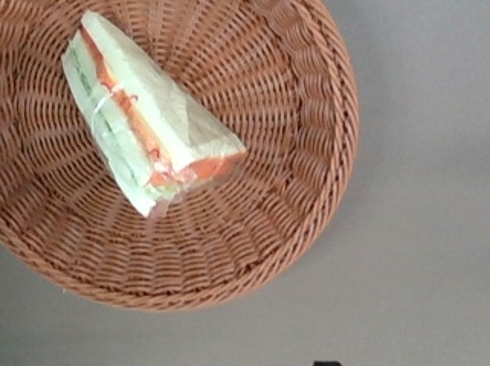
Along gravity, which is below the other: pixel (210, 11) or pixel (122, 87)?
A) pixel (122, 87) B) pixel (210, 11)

B

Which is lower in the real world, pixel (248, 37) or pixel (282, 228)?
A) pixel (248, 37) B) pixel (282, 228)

A

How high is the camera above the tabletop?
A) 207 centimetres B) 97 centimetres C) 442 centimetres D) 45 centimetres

D

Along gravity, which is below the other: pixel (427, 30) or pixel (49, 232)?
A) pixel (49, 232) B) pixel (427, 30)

B

